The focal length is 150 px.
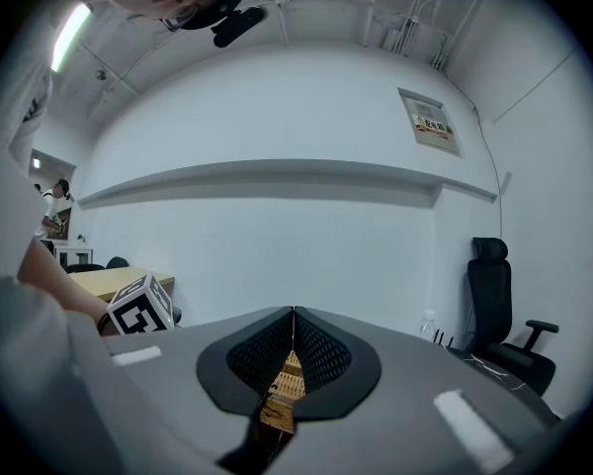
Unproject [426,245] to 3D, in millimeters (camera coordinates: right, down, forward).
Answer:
(808, 55, 757)

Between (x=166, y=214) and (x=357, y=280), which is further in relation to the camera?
(x=166, y=214)

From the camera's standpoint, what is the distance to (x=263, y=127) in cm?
70.6

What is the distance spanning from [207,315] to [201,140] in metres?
1.124

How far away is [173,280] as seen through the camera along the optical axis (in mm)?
854

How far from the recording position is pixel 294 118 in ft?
2.288

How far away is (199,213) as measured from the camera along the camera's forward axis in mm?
873

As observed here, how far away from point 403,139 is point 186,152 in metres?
1.316

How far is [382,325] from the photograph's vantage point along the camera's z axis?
2.429ft

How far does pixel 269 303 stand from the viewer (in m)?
0.804

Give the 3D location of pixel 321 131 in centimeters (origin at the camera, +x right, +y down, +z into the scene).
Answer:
(13.4, -56.0, 68.1)

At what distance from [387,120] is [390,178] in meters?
0.358

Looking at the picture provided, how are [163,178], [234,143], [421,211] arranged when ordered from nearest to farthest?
[234,143]
[421,211]
[163,178]

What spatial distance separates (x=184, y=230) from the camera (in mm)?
873

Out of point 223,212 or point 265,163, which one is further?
point 223,212

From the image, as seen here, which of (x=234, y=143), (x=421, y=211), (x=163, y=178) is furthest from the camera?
(x=163, y=178)

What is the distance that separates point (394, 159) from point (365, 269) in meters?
0.614

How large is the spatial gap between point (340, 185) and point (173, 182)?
1.213 metres

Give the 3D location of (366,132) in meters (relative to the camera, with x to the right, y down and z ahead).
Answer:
(0.380, -0.569, 0.664)

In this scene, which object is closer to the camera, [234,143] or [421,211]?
[234,143]

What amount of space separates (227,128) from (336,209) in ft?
2.670

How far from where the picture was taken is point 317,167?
75.6 centimetres

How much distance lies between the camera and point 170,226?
2.905 feet
